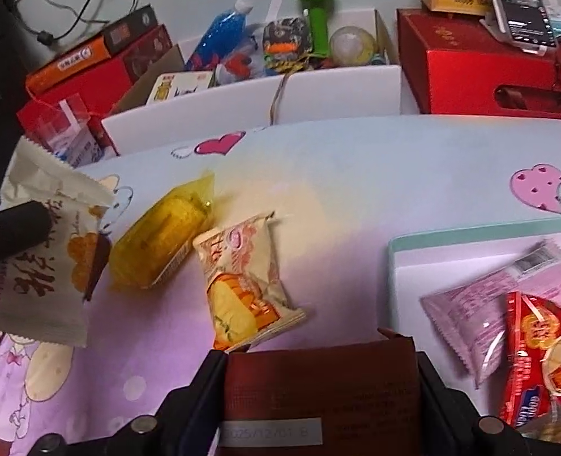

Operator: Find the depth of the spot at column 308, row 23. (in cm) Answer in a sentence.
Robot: The scene depth at the spot at column 308, row 23 is 55.9 cm.
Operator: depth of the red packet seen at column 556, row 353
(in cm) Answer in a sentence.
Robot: The red packet seen at column 556, row 353 lies at roughly 12.0 cm from the camera.
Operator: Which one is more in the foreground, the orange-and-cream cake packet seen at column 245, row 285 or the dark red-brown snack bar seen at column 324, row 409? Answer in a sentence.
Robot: Of the orange-and-cream cake packet seen at column 245, row 285 and the dark red-brown snack bar seen at column 324, row 409, the one in front from the camera's view is the dark red-brown snack bar.
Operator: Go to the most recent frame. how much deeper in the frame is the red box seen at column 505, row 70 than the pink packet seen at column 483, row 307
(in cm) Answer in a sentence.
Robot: The range offset of the red box seen at column 505, row 70 beyond the pink packet seen at column 483, row 307 is 18.9 cm.
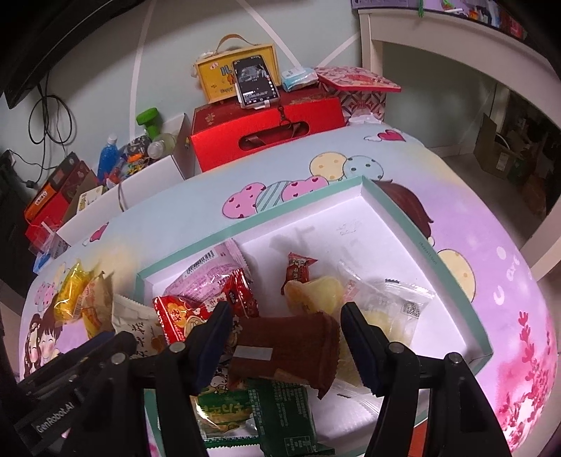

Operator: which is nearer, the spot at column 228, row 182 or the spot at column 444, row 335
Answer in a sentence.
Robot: In the depth comparison of the spot at column 228, row 182 and the spot at column 444, row 335, the closer one is the spot at column 444, row 335.
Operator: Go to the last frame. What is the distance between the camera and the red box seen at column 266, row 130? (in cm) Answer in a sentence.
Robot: The red box seen at column 266, row 130 sits 39.5 cm from the camera.
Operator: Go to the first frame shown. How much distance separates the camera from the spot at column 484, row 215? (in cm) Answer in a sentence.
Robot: The camera's distance to the spot at column 484, row 215 comes out to 23.8 cm.
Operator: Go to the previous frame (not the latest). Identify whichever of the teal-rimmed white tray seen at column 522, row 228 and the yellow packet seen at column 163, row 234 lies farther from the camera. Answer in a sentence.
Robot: Between the teal-rimmed white tray seen at column 522, row 228 and the yellow packet seen at column 163, row 234, the more distant from the lens is the yellow packet.
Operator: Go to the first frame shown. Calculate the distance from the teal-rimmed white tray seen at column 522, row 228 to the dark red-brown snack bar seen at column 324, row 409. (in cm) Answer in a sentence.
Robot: The teal-rimmed white tray seen at column 522, row 228 and the dark red-brown snack bar seen at column 324, row 409 sit about 18.9 cm from each other.
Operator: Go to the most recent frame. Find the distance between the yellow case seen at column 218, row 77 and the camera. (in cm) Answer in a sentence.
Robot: The z-distance from the camera to the yellow case seen at column 218, row 77 is 39.8 cm.
